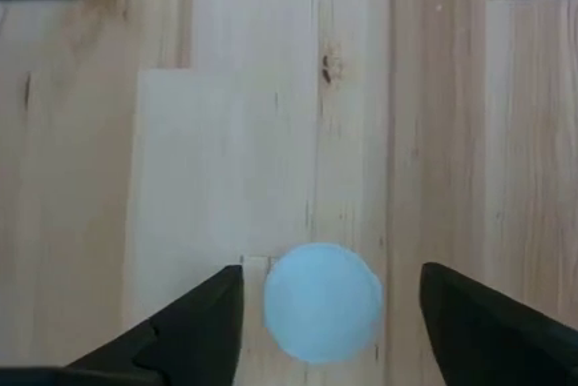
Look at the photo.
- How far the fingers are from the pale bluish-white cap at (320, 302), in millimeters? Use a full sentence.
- The Euclidean distance from the gripper fingertips to the pale bluish-white cap at (320, 302) is 16 mm.
